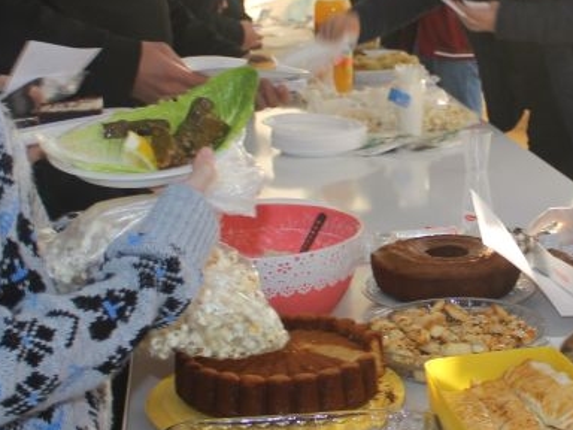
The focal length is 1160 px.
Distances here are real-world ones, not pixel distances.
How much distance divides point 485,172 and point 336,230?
1.62 feet

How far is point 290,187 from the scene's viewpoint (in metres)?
2.45

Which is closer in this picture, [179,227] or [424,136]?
[179,227]

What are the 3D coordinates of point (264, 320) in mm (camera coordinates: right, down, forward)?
(-22, 120, 1367)

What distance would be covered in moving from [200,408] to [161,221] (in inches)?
15.9

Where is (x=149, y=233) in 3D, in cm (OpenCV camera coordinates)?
(-11, 1, 102)

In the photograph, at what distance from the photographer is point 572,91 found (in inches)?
126

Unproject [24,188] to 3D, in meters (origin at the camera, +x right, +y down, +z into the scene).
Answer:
(-0.23, -0.02, 1.07)

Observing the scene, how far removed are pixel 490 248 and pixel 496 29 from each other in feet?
5.00

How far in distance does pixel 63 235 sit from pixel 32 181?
26 cm

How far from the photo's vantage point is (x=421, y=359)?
1430mm

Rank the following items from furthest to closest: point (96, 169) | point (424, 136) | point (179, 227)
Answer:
point (424, 136) > point (96, 169) > point (179, 227)

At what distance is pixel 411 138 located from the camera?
8.96 ft

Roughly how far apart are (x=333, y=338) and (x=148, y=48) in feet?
3.21

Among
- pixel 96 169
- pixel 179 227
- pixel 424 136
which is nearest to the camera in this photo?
pixel 179 227

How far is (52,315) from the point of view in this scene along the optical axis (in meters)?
0.95

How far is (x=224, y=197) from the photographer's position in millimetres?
1496

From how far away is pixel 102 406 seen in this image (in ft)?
3.83

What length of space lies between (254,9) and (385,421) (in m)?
6.03

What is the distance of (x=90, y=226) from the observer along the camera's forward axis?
1.38 m

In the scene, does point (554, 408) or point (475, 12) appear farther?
point (475, 12)

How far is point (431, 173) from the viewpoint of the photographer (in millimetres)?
2497
